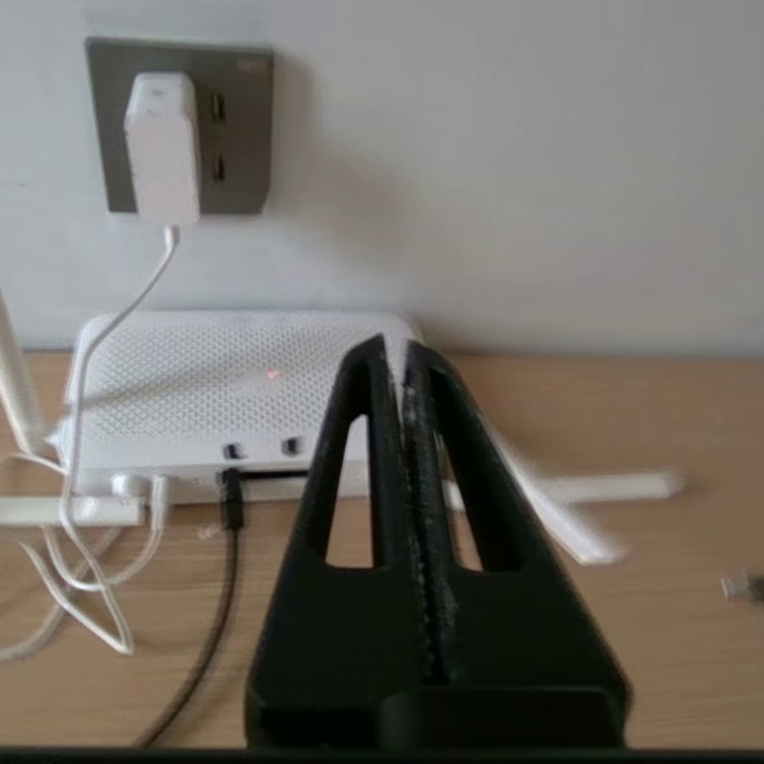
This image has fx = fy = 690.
Assuming x increases rightward, does the worktop located at (663, 657) have a larger x-coordinate than the image's centre pixel? yes
Which direction word would guide someone correctly about where the worktop located at (663, 657) is relative to the adapter located at (161, 143), right or left? right
A curtain is lowered over the photo from its top edge. Which of the router located at (216, 388) or the wall socket located at (245, 139) gets covered first? the wall socket
In a list sorted by increasing x-coordinate, would an object exactly at the image centre come before or after the wall socket located at (245, 139)? after
